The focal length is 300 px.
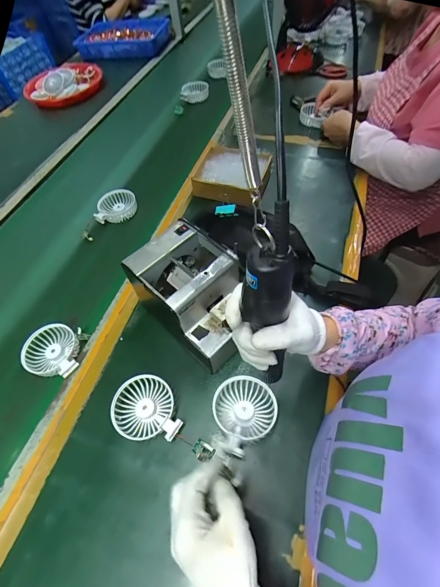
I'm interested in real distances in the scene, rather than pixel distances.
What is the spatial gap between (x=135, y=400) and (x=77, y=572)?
0.674 ft

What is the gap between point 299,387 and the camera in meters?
0.450

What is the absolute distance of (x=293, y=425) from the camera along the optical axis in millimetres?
434

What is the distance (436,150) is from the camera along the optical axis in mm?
573

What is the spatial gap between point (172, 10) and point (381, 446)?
1.276 m

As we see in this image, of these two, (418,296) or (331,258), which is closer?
(331,258)

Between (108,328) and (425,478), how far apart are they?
0.477 m

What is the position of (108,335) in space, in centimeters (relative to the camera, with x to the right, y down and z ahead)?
(-19.9, 7.4, 52.6)

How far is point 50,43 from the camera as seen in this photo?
1889 millimetres

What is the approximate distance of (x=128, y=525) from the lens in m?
0.383

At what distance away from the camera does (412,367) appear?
260 millimetres

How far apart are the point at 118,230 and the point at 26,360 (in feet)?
1.069

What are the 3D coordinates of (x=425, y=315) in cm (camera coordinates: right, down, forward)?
(25.0, 2.6, 36.0)

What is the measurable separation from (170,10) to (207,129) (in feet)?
1.244

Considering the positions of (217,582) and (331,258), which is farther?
(331,258)

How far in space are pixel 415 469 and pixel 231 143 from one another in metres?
0.753

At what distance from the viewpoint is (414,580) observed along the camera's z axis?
7.27 inches

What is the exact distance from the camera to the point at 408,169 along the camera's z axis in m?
0.608

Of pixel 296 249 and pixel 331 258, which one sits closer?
pixel 296 249

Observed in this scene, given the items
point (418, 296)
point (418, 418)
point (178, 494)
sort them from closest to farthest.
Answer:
point (418, 418)
point (178, 494)
point (418, 296)

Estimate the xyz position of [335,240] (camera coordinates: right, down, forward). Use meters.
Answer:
(0.240, -0.109, 0.613)

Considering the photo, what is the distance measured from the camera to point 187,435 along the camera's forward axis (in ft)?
1.437

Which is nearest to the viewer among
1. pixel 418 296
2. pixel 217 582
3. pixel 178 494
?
pixel 217 582
